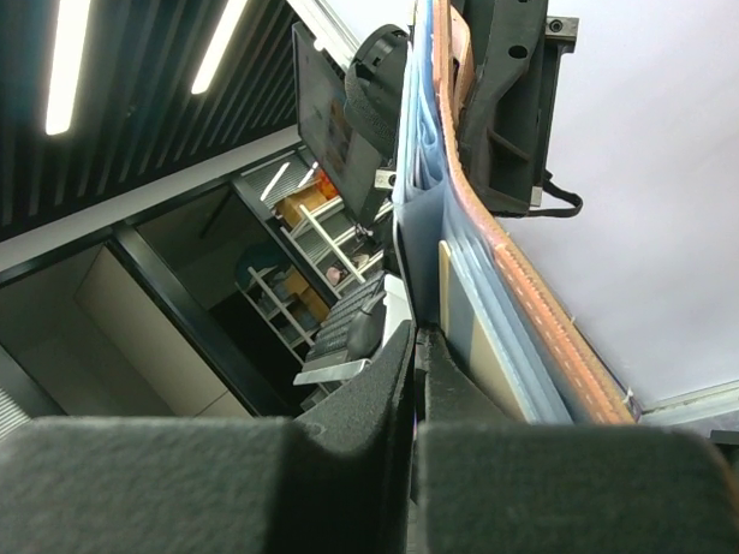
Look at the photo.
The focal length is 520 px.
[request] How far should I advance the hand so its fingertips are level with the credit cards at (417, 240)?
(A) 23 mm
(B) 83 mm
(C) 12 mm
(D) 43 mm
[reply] C
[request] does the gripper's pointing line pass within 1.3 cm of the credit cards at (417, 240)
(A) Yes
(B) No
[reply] B
